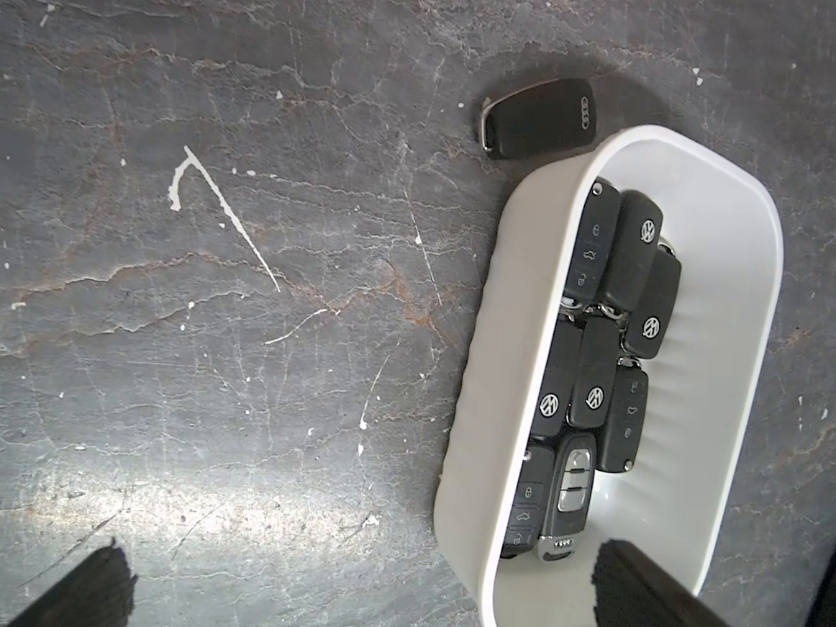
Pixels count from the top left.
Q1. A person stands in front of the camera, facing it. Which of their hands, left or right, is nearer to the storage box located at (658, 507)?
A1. left

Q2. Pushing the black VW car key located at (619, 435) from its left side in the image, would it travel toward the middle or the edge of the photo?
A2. the edge

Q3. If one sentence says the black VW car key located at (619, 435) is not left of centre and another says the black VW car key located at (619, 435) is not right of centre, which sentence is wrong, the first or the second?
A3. the second

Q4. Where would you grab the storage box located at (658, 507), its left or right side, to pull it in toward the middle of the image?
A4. left

